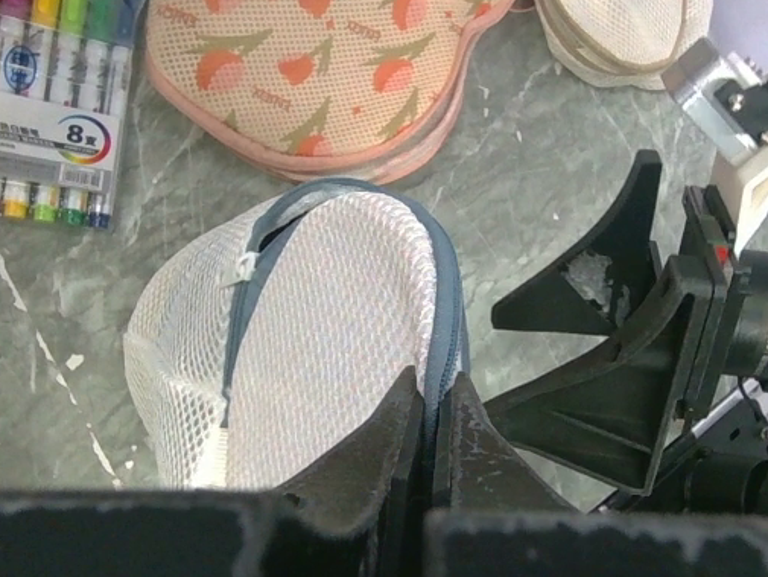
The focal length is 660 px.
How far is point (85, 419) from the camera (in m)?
0.333
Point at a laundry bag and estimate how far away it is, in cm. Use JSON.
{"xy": [315, 26], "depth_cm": 39.2}
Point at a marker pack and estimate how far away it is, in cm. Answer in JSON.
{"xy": [6, 107], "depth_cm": 31.7}
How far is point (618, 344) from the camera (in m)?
0.247
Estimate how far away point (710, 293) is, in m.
0.219
